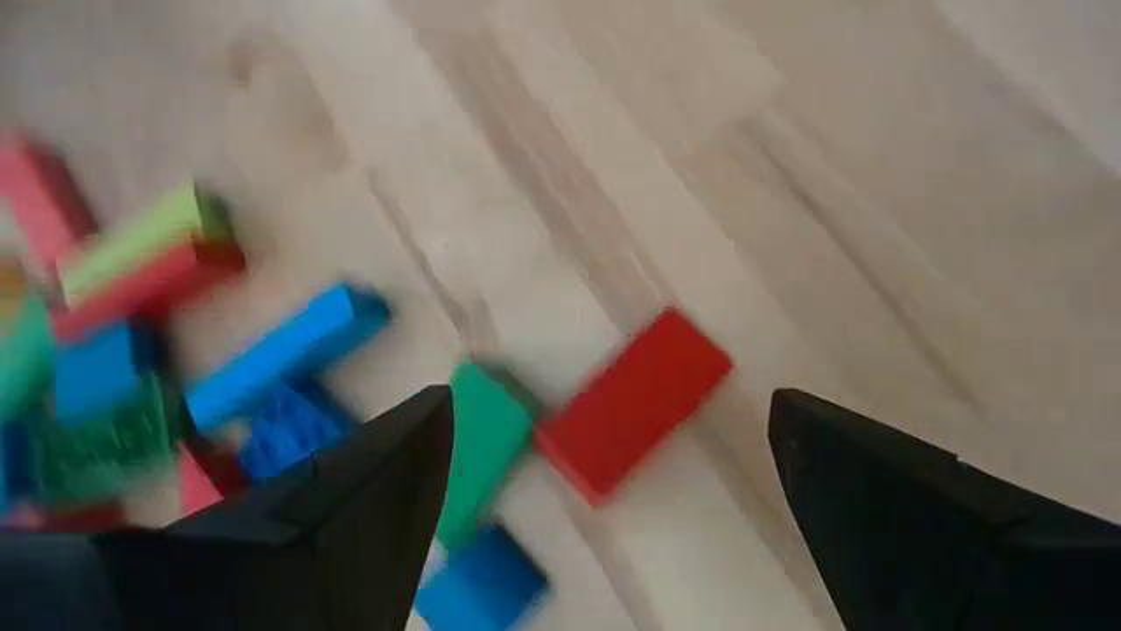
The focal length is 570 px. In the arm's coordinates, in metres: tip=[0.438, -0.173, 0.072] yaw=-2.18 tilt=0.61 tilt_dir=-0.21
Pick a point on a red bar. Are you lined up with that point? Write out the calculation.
Red bar: pixel (633, 402)
Spot straight below the gripper: (655, 428)
Offset right in the picture ~ -0.007 m
Offset up in the picture ~ 0.008 m
Picture right, in the arm's axes = (cos(yaw), sin(yaw)) = (cos(-2.18), sin(-2.18)) = (-0.572, -0.820)
Picture up, in the arm's axes = (-sin(yaw), cos(yaw)) = (0.820, -0.572)
Move = offset right * picture right + offset up * picture up = -0.007 * (-0.572, -0.820) + 0.008 * (0.820, -0.572) = (0.011, 0.001) m
Goal = tip + move = (0.438, -0.173) + (0.011, 0.001) = (0.449, -0.172) m
Length of the move = sqrt(0.011**2 + 0.001**2) = 0.011 m
Lined up (within 0.02 m)? 0.011 < 0.02, so yes
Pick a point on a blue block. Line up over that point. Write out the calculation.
Blue block: pixel (480, 582)
Spot straight below the gripper: (655, 428)
Offset right in the picture ~ -0.054 m
Offset up in the picture ~ -0.045 m
Picture right, in the arm's axes = (cos(yaw), sin(yaw)) = (cos(-2.18), sin(-2.18)) = (-0.572, -0.820)
Picture up, in the arm's axes = (-sin(yaw), cos(yaw)) = (0.820, -0.572)
Move = offset right * picture right + offset up * picture up = -0.054 * (-0.572, -0.820) + (-0.045) * (0.820, -0.572) = (-0.006, 0.070) m
Goal = tip + move = (0.438, -0.173) + (-0.006, 0.070) = (0.432, -0.103) m
Length of the move = sqrt((-0.006)**2 + 0.070**2) = 0.070 m
Already lined up (within 0.02 m)? 0.070 >= 0.02, so no
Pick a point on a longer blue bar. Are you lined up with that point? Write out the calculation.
Longer blue bar: pixel (286, 356)
Spot straight below the gripper: (655, 428)
Offset right in the picture ~ -0.124 m
Offset up in the picture ~ 0.024 m
Picture right, in the arm's axes = (cos(yaw), sin(yaw)) = (cos(-2.18), sin(-2.18)) = (-0.572, -0.820)
Picture up, in the arm's axes = (-sin(yaw), cos(yaw)) = (0.820, -0.572)
Move = offset right * picture right + offset up * picture up = -0.124 * (-0.572, -0.820) + 0.024 * (0.820, -0.572) = (0.091, 0.088) m
Goal = tip + move = (0.438, -0.173) + (0.091, 0.088) = (0.529, -0.085) m
Length of the move = sqrt(0.091**2 + 0.088**2) = 0.127 m
Lined up (within 0.02 m)? 0.127 >= 0.02, so no
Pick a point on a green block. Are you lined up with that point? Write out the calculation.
Green block: pixel (480, 447)
Spot straight below the gripper: (655, 428)
Offset right in the picture ~ -0.054 m
Offset up in the picture ~ -0.006 m
Picture right, in the arm's axes = (cos(yaw), sin(yaw)) = (cos(-2.18), sin(-2.18)) = (-0.572, -0.820)
Picture up, in the arm's axes = (-sin(yaw), cos(yaw)) = (0.820, -0.572)
Move = offset right * picture right + offset up * picture up = -0.054 * (-0.572, -0.820) + (-0.006) * (0.820, -0.572) = (0.026, 0.048) m
Goal = tip + move = (0.438, -0.173) + (0.026, 0.048) = (0.464, -0.125) m
Length of the move = sqrt(0.026**2 + 0.048**2) = 0.055 m
Lined up (within 0.02 m)? 0.055 >= 0.02, so no
